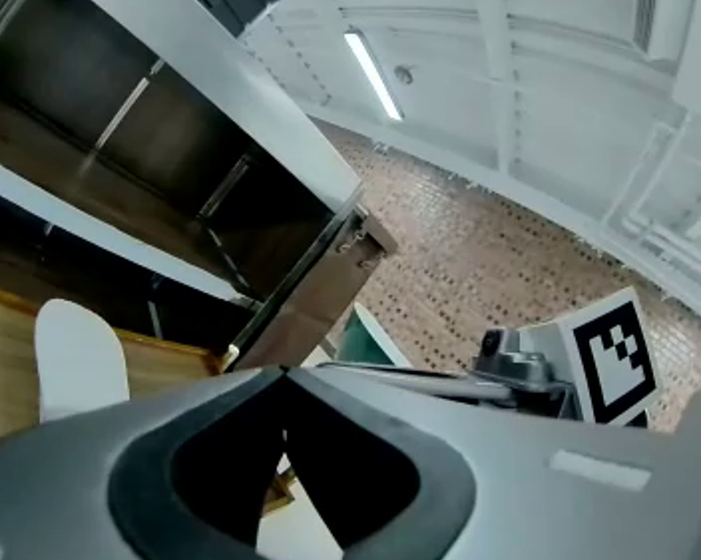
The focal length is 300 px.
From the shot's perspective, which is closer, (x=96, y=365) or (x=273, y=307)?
(x=96, y=365)

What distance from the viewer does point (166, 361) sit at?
0.43 m

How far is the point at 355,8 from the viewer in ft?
8.01

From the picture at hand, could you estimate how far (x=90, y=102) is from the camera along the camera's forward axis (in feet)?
1.46

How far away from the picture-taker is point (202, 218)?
2.638 feet

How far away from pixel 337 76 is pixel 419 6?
215.6 centimetres

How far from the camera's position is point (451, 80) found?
270.8 centimetres

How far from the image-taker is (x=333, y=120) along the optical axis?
4.57m

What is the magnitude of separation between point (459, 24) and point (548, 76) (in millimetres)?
861

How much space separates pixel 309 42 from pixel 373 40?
126.5cm

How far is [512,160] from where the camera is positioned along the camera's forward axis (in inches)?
119.75

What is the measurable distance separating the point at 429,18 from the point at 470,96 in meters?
0.93

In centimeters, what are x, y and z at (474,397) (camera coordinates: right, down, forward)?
(6.3, 5.9, 15.0)

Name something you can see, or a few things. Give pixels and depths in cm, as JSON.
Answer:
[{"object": "slipper", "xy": [80, 359], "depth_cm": 25.5}]

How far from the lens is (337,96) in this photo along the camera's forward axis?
4.43 metres

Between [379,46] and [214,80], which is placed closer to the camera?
[214,80]

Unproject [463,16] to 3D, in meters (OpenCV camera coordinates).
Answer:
(1.046, -2.086, 1.906)

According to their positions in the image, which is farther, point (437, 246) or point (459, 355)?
point (437, 246)
